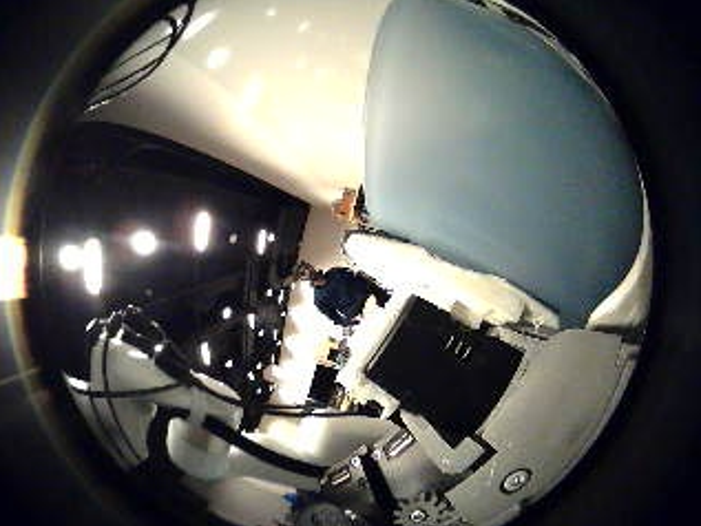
[request] Work out how far the spot at (277, 135) is from the camera's viewpoint. Write numbers in words.
[reply] four feet
[request] Say whether the spot at (273, 113) is located less than 7 feet from the camera that shot this. (Y/N)
[reply] Y
[request] How much distance lies between the spot at (281, 394) and the spot at (224, 135), point to point? Write numbers in words.
[reply] thirty feet
